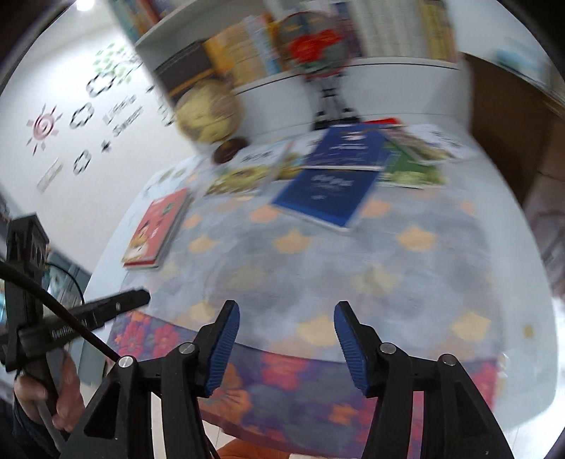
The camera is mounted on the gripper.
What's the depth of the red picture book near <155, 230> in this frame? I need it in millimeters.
about 466 millimetres

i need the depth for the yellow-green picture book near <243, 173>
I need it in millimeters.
about 506 millimetres

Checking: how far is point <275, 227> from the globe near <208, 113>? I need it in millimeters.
about 380 millimetres

